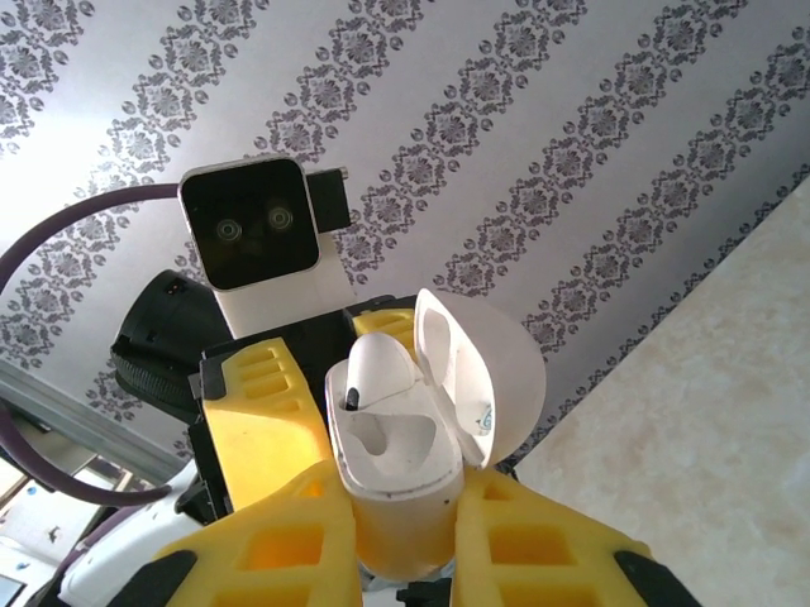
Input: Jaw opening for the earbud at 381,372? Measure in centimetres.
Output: 1.3 cm.
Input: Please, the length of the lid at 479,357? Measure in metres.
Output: 0.032 m.
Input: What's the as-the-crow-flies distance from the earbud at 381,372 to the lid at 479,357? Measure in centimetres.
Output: 2.3 cm.
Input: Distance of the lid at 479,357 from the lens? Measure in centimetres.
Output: 8.5 cm.
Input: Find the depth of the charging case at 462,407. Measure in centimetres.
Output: 9.4 cm.
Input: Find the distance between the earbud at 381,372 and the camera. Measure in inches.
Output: 3.9 in.
